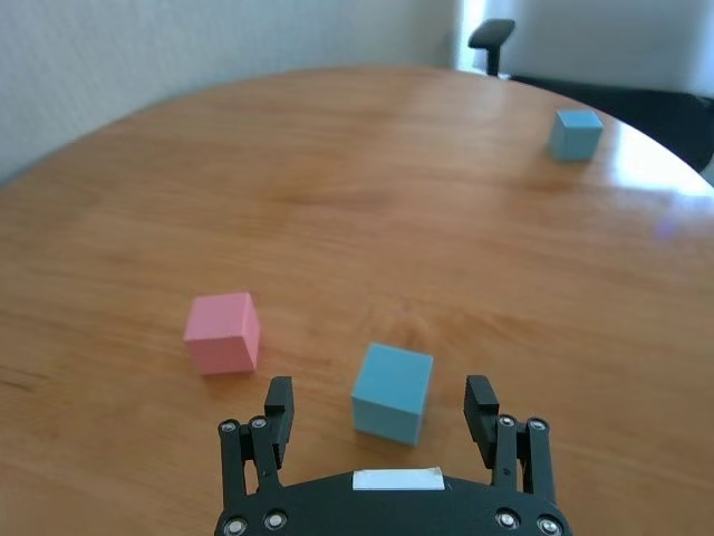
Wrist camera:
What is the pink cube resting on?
The pink cube is resting on a wooden table.
Find which of the surface at (278, 428) and the surface at (88, 438) lies farther from the camera.
The surface at (88, 438), by depth.
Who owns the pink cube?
I can't tell from the photo who owns the pink cube.
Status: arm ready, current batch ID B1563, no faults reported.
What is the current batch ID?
The current batch ID is B1563.
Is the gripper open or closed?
The gripper is open.
